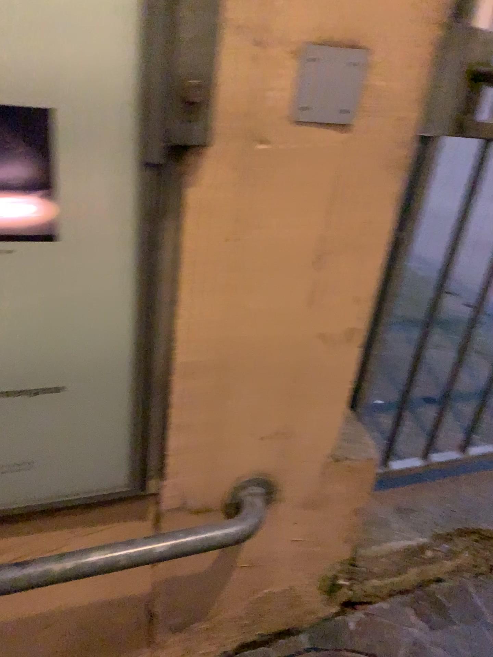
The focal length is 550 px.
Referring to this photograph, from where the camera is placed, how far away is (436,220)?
9.11 feet

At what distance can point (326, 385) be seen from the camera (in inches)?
36.9

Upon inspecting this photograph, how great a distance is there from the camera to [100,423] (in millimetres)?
819

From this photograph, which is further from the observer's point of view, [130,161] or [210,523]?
[210,523]

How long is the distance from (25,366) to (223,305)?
0.93 feet

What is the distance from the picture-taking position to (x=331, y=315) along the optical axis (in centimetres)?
87

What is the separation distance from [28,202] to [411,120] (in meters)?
0.55

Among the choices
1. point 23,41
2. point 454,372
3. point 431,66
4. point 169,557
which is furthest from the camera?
point 454,372

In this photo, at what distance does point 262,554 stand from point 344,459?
0.26 metres

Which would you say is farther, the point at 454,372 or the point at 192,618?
the point at 454,372

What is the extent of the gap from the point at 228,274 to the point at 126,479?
39cm

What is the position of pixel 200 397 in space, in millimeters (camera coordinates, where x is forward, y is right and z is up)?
(866, -72, -121)

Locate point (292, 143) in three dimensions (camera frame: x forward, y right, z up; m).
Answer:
(0.71, 0.06, 0.23)

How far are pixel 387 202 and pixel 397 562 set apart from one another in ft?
3.14

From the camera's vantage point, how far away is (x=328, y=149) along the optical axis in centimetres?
73

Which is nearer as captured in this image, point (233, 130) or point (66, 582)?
point (233, 130)

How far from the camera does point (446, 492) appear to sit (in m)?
1.45

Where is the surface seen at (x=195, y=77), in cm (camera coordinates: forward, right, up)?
(62, -6, 28)

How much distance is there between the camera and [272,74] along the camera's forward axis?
25.9 inches

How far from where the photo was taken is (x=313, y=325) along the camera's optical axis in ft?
2.85

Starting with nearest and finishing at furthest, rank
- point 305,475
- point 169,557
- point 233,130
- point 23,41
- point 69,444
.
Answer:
point 23,41, point 233,130, point 69,444, point 169,557, point 305,475

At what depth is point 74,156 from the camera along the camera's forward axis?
2.09ft

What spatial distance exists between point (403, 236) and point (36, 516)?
0.87 m
